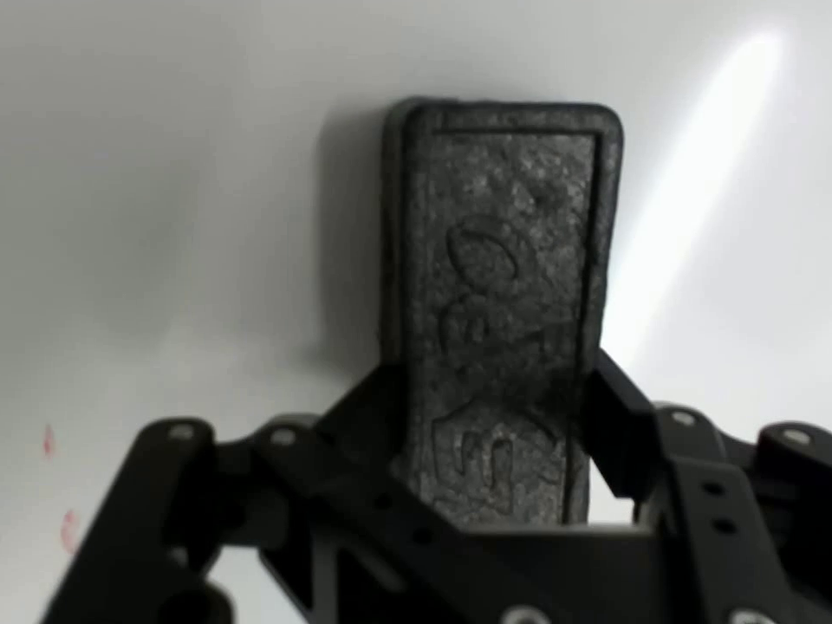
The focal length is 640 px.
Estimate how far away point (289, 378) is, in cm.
18.6
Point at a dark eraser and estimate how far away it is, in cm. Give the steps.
Location: (502, 170)
Edges: (382, 311), (602, 318)
Span in the image = sqrt((602 - 382)^2 + (318 - 311)^2) = 220 px
True span ≈ 5.1 cm
Depth = focal length * true span / span in the image = 640 * 5.1 / 220 = 14.8 cm
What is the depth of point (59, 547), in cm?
20.0
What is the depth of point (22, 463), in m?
0.19
